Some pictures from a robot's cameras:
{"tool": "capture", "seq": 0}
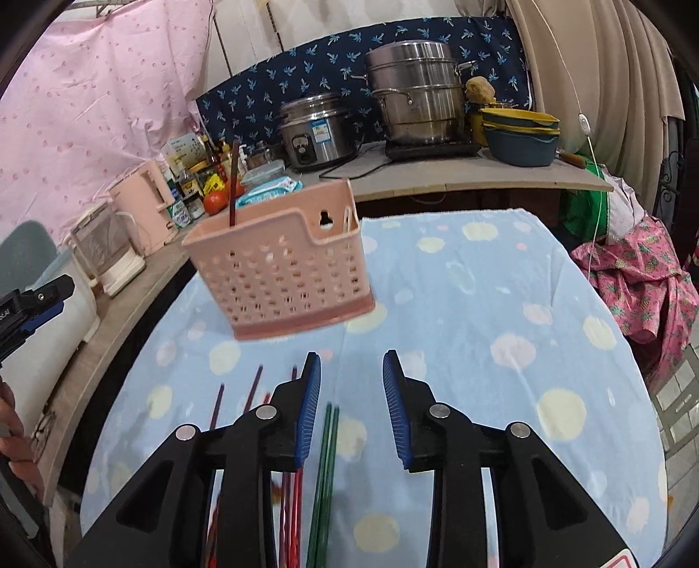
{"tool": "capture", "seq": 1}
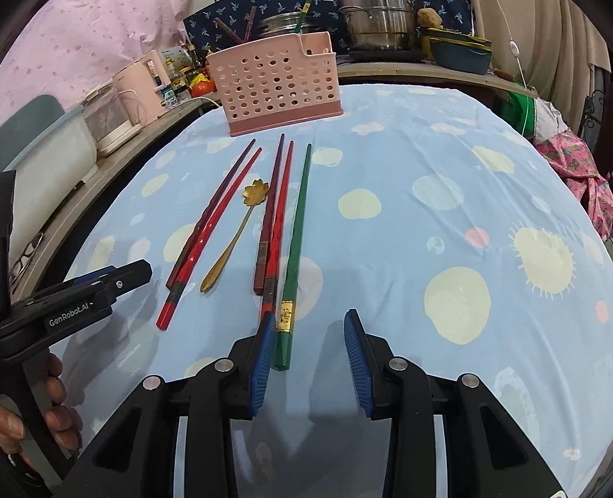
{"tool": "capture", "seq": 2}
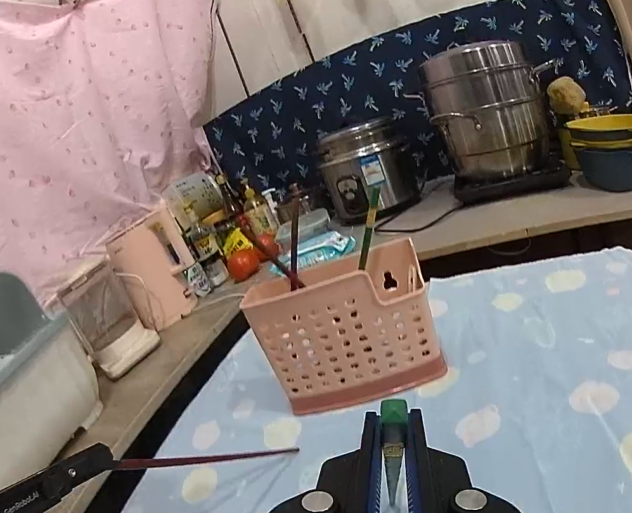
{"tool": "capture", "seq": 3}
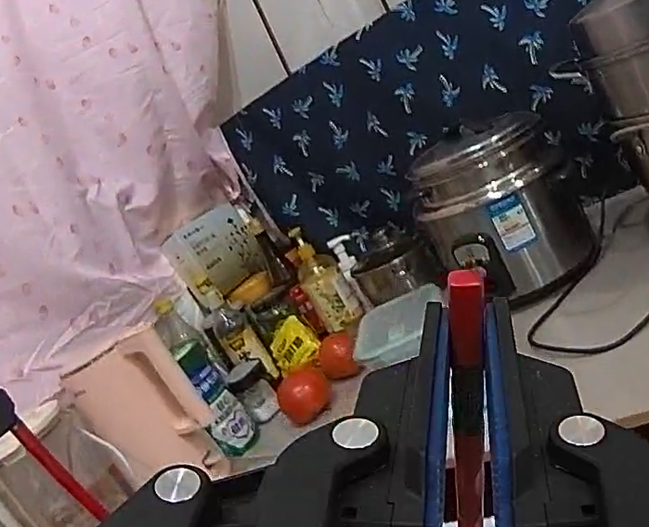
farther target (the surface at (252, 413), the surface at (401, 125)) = the surface at (401, 125)
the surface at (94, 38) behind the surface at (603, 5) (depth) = 464 mm
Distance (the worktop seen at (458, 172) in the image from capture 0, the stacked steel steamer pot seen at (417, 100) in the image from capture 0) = 234 mm
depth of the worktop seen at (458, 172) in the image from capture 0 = 572 mm
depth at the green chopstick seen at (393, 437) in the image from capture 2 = 103 mm
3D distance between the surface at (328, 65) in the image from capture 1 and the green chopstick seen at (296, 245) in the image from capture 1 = 295 mm
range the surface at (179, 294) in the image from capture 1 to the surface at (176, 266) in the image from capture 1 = 29 mm
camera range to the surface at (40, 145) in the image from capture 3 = 938 mm
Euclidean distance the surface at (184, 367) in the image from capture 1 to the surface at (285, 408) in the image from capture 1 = 69 mm
